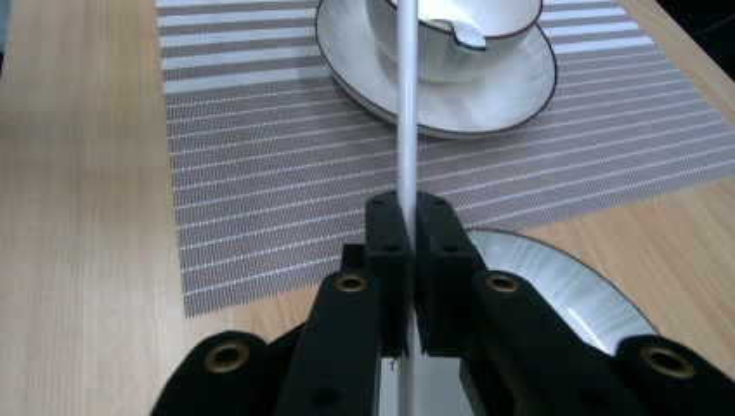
Distance from camera to the plate @ x=522, y=78: does it exceed 40 cm? Answer yes or no.

No

How far is the plate @ x=522, y=78 located from the white chopstick @ x=408, y=104, in centimeters?

23.7 cm

am i right that the spot at pixel x=201, y=278 is further from camera than the spot at pixel x=522, y=101
Answer yes or no.

No

What's the z-distance of the placemat @ x=262, y=174 from the camera, in centimeters?

23.2 cm

camera to the white chopstick @ x=408, y=104 distance pls
[centimeters]

9.5 cm

In terms of depth, which comes first from the camera: the spot at pixel x=638, y=54 or the spot at pixel x=500, y=160?

The spot at pixel x=500, y=160

